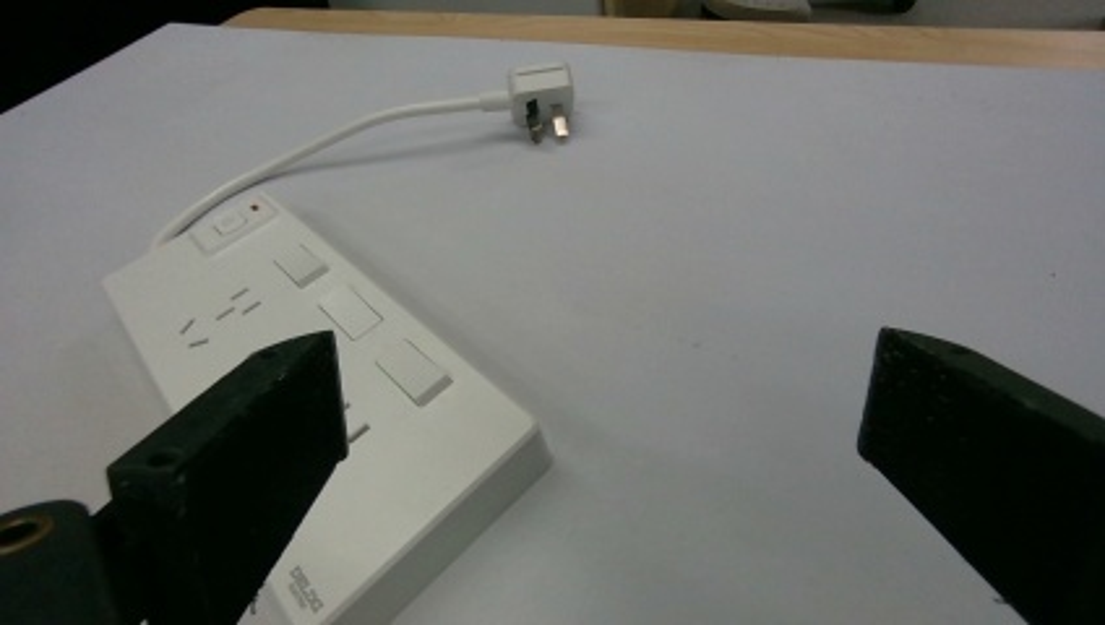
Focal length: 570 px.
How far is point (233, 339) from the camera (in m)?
0.218
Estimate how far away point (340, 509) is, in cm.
16.5
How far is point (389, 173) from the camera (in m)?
0.327
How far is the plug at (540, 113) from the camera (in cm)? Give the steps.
Real size ≈ 3.8 cm
Edges: (540, 66), (540, 139)
Size in pixels = 139 - 66 = 73 px
Depth = focal length · real size / size in pixels = 570 · 3.8 / 73 = 29.7 cm
